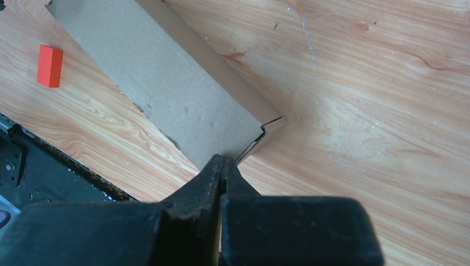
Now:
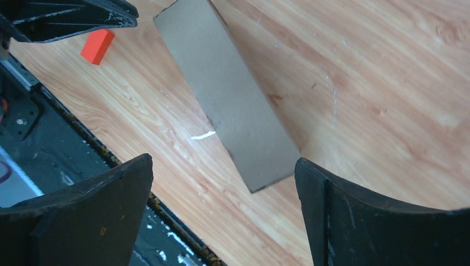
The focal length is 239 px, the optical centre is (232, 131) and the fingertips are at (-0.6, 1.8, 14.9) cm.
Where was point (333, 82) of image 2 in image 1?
[298, 13]
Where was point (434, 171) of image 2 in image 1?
[468, 79]
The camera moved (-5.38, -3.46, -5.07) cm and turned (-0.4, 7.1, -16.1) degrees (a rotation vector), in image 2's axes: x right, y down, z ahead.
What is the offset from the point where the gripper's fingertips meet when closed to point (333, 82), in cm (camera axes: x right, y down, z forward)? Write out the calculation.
Match in image 1: (298, 13)
Lens distortion: small
Corrected for the turn = (298, 13) rotated by (0.4, -7.1, 16.1) degrees = (297, 33)
Shift in y = 33 - 82 = -49 px
Pixels from centre = 33 - 131 = -98 px
Depth = (focal length · move down - pixels from centre · move ahead) / shift = (239 · (-3.46) - (-98) · (-5.07)) / (-49) = (-826.94 - 496.86) / (-49) = -1323.8 / (-49) = 27.0 cm
Right of the camera = (x - centre x) · depth / focal length = (333 - 232) · 27.0 / 239 = 11.4 cm
Down from the camera = (y - centre y) · depth / focal length = (82 - 131) · 27.0 / 239 = -5.5 cm
Offset = (right, down, depth) - fingertips = (11.4, -5.5, 27.0) - (-0.6, 1.8, 14.9) = (12.0, -7.3, 12.1) cm
Between the fingers? no
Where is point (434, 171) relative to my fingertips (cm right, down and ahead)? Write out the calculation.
Match in image 1: (468, 79)
Lens distortion: small
Corrected for the turn = (468, 79) rotated by (0.4, -7.1, 16.1) degrees = (421, 139)
Shift in y = 139 - 171 = -32 px
Pixels from centre = 139 - 131 = 8 px
Depth = (focal length · move down - pixels from centre · move ahead) / shift = (239 · (-3.46) - 8 · (-5.07)) / (-32) = (-826.94 - (-40.56)) / (-32) = -786.38 / (-32) = 24.6 cm
Right of the camera ≈ 21.1 cm
Down from the camera ≈ 4.2 cm
Offset = (right, down, depth) - fingertips = (21.1, 4.2, 24.6) - (-0.6, 1.8, 14.9) = (21.7, 2.4, 9.7) cm
Between the fingers? no
